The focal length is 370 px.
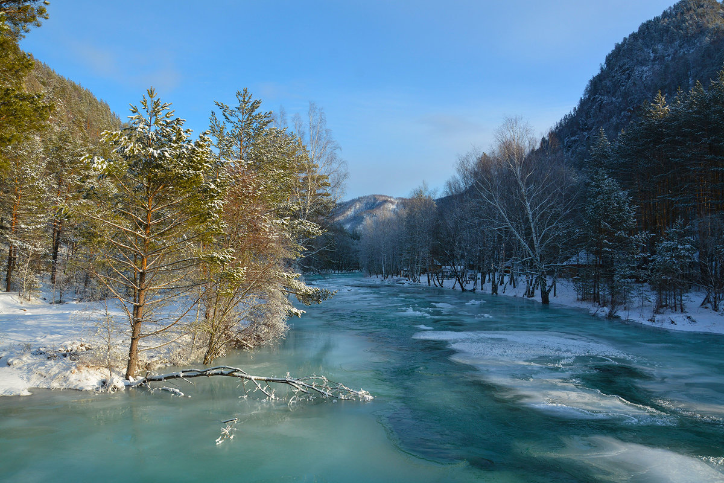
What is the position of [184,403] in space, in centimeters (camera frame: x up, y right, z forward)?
(-380, -417, 878)

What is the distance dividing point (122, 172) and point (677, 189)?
1471 inches

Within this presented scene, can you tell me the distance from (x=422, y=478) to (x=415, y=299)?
98.0 feet

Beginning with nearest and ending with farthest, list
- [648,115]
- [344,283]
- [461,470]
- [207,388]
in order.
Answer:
[461,470] → [207,388] → [648,115] → [344,283]

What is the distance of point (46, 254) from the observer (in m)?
29.3

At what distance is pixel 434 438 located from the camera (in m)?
7.00

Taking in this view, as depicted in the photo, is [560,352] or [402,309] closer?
[560,352]

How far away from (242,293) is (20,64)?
798cm

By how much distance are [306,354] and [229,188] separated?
6.62m

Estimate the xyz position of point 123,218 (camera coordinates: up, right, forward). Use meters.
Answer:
(0.55, -5.61, 8.78)

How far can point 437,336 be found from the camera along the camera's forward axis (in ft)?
55.7

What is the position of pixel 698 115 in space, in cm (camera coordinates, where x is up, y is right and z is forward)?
(895, 2387, 2644)

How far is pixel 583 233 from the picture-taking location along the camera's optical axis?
91.6ft

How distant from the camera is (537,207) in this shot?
2814 cm

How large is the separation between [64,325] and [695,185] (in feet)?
125

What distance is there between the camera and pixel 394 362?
12602 mm

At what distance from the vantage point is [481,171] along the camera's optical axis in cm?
3325

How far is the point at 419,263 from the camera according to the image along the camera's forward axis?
59.7 meters

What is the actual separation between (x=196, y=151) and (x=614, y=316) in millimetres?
24562

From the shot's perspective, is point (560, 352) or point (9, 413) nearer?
point (9, 413)

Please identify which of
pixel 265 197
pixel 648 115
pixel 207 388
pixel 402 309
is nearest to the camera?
pixel 207 388

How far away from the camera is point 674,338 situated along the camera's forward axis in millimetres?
16547

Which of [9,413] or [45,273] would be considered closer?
[9,413]
